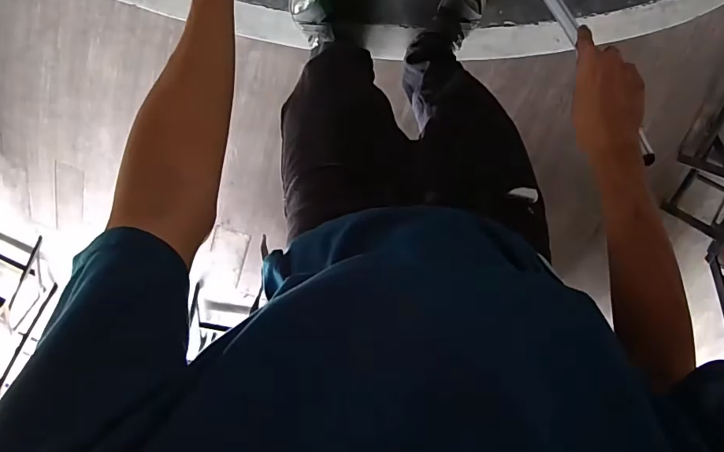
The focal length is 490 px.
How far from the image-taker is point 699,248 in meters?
2.296

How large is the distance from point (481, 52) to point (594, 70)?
2.810ft

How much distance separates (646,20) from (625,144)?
1.100m

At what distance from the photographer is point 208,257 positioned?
6.987 ft

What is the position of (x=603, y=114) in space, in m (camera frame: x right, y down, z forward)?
(0.215, -0.091, 0.386)

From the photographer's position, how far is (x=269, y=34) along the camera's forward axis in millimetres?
1165

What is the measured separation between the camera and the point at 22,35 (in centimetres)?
148.4

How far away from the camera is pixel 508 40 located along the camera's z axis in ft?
3.906

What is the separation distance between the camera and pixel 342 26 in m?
1.162

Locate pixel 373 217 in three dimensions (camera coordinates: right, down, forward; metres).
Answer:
(0.011, -0.008, 0.484)

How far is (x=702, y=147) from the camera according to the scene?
1.669 meters

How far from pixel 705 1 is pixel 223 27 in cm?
144.7

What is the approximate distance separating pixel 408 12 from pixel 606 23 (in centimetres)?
56.7

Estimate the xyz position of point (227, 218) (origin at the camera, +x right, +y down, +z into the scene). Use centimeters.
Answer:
(-56.1, -1.9, 198.7)

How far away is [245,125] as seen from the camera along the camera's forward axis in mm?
1721

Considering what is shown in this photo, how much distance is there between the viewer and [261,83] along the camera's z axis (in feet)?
5.228
